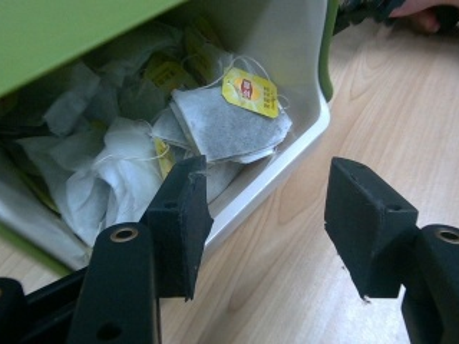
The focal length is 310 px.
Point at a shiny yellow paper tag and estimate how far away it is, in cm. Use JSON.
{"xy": [248, 91], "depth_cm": 16.3}
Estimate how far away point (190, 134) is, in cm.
14.4
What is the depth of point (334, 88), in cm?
26.3
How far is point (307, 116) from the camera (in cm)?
16.8
